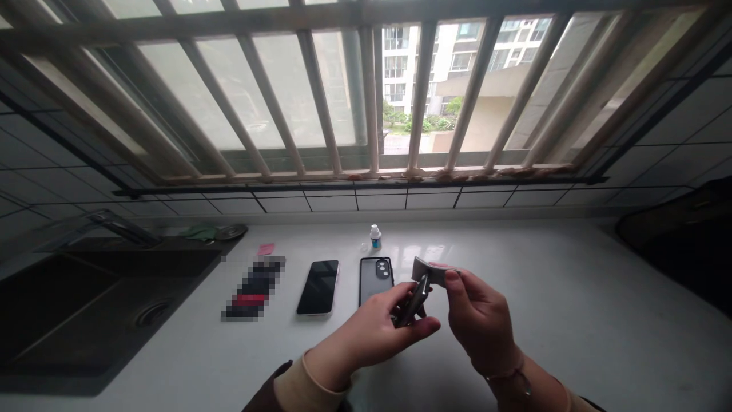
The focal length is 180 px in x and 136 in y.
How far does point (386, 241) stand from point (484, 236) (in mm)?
304

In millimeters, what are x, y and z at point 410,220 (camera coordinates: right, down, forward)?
(128, 59, 606)

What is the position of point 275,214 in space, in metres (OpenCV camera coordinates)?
(-0.314, 0.033, 0.600)

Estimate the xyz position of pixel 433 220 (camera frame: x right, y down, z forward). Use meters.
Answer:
(0.211, 0.063, 0.622)

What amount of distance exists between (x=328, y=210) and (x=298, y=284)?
0.282 metres

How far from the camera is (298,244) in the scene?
0.530 metres

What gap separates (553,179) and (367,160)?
504mm

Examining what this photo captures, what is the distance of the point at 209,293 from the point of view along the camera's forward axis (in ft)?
1.318

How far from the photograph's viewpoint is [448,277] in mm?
248

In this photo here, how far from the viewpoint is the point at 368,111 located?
15.36 inches

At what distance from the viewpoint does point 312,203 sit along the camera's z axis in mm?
571

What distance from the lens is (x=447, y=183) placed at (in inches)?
20.02

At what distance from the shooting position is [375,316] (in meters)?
0.249

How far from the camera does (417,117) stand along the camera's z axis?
39.2 cm

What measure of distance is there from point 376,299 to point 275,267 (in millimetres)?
298

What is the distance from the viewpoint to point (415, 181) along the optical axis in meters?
0.499
